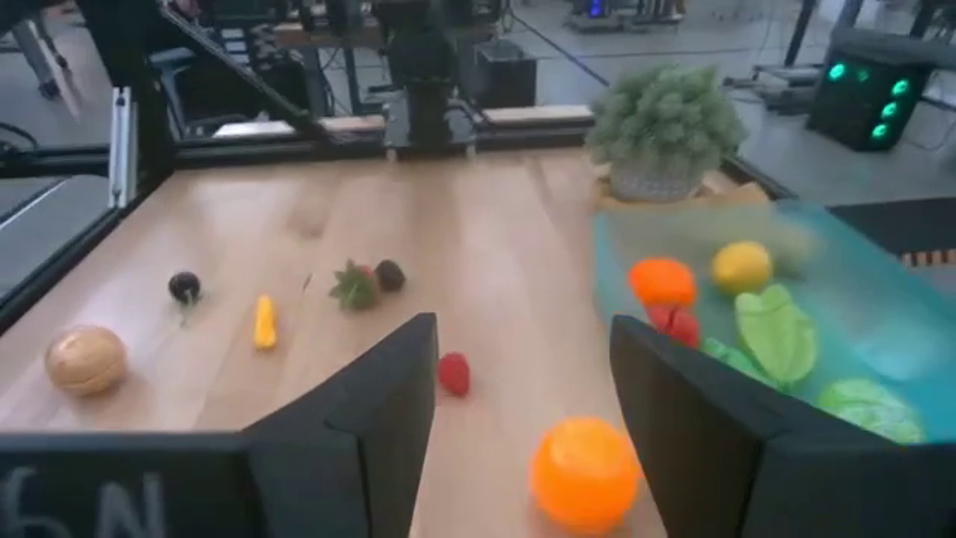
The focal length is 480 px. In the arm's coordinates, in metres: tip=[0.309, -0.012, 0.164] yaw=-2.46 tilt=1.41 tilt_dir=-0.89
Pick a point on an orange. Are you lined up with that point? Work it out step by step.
Orange: at (584, 471)
Where the gripper would land if lowered straight down: below the image
Gap right in the image: about 0.037 m
Gap up in the image: about 0.064 m
Image right, in the arm's axes = (cos(yaw), sin(yaw)) = (cos(-2.46), sin(-2.46)) = (-0.777, -0.630)
Image up, in the arm's axes = (-sin(yaw), cos(yaw)) = (0.630, -0.777)
Move = gap right * image right + gap up * image up = 0.037 * (-0.777, -0.630) + 0.064 * (0.630, -0.777) = (0.012, -0.073) m
Goal = tip + move = (0.309, -0.012) + (0.012, -0.073) = (0.321, -0.085) m
Distance to move = sqrt(0.012^2 + (-0.073)^2) = 0.074 m
Lined up (within 0.02 m)? 0.074 >= 0.02, so no
